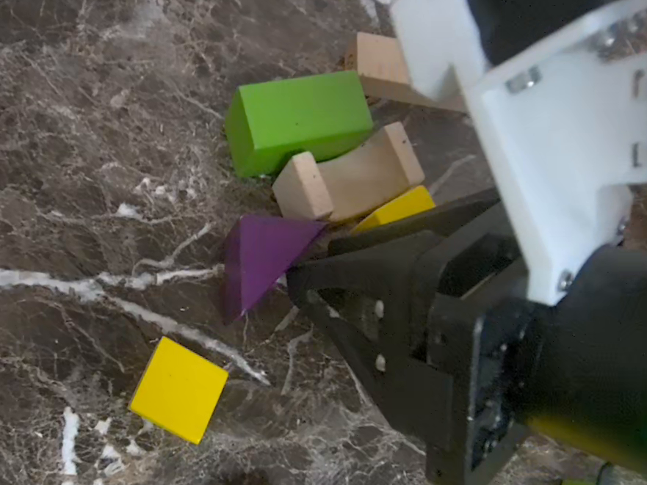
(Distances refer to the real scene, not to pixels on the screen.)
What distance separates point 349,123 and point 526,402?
0.451 feet

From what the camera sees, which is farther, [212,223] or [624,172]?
[212,223]

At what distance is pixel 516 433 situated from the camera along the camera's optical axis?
177 mm

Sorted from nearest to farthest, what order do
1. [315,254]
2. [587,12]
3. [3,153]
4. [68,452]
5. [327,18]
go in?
1. [587,12]
2. [68,452]
3. [3,153]
4. [315,254]
5. [327,18]

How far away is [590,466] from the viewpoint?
0.925 feet

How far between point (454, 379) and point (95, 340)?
0.467ft

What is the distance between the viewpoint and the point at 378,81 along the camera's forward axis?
0.936ft

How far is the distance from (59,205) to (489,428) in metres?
0.19

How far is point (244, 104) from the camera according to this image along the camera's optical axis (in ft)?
0.75

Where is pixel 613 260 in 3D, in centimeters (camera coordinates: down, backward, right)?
(0.7, -16.3, 7.6)

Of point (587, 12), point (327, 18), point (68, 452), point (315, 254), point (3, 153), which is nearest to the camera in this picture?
point (587, 12)

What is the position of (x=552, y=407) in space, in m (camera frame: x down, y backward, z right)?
(0.045, -0.157, 0.061)

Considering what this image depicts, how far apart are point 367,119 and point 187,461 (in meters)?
0.17

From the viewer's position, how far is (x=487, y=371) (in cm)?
14.9

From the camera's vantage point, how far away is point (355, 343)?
20.6 cm

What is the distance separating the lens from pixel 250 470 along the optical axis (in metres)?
0.21

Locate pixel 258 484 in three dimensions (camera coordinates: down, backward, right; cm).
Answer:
(10.0, -20.9, -2.9)

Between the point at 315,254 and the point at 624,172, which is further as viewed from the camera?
the point at 315,254

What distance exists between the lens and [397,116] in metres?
0.30

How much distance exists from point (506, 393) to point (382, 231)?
8.1cm

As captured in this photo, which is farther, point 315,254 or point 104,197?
point 315,254

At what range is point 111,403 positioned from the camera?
193mm

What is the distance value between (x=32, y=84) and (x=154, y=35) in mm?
67
